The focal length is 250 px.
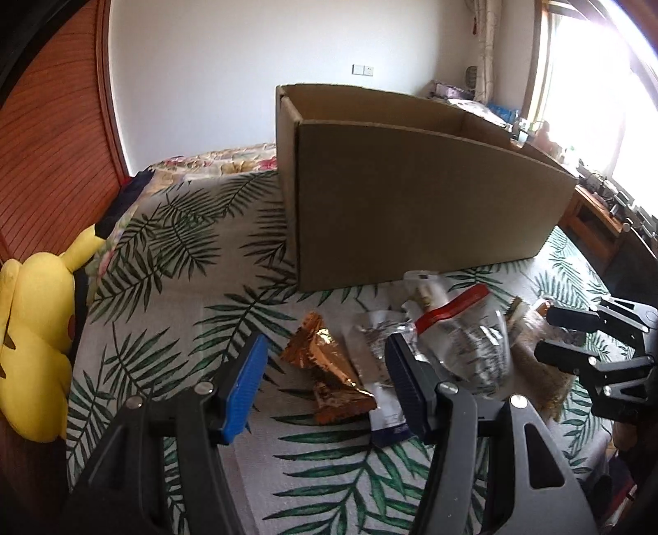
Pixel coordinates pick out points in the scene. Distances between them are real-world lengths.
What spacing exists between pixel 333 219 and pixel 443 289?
0.10 m

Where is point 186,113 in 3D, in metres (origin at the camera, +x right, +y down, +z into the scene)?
(-1.041, -1.178, 1.369)

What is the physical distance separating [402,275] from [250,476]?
0.18 metres

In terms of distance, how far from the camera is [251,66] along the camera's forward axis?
1261mm

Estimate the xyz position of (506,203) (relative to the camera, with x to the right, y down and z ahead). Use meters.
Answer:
(0.140, -0.055, 0.157)

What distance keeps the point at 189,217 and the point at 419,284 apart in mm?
244

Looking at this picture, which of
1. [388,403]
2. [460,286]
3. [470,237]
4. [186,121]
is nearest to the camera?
[388,403]

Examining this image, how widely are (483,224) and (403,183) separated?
0.09 meters

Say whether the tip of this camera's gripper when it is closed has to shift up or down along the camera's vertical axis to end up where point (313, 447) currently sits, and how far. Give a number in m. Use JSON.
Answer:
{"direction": "down", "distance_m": 0.059}

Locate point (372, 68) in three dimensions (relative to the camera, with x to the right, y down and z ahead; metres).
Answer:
(0.346, -1.564, 1.434)

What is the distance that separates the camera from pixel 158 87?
1.13 meters

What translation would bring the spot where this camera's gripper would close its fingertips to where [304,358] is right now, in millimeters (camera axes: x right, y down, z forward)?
(-12, 11, -1)

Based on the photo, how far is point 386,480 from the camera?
3.92 inches

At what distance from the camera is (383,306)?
7.19 inches

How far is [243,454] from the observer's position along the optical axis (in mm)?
106

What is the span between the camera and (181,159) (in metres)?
0.96

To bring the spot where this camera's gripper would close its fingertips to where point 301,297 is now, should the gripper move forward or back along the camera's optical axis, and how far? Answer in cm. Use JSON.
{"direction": "forward", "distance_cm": 5.3}

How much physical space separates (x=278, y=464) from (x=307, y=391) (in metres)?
0.05

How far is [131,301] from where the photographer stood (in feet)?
0.54

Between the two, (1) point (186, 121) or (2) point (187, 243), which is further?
(1) point (186, 121)

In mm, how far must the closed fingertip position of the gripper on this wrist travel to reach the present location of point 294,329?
41

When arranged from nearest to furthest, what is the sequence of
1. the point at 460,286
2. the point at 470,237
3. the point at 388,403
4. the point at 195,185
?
the point at 388,403 < the point at 470,237 < the point at 460,286 < the point at 195,185

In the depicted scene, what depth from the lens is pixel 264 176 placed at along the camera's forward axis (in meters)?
0.32

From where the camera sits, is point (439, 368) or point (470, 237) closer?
point (439, 368)

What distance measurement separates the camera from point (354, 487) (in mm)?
97

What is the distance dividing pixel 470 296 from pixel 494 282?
3.10 inches

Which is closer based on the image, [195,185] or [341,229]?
[341,229]
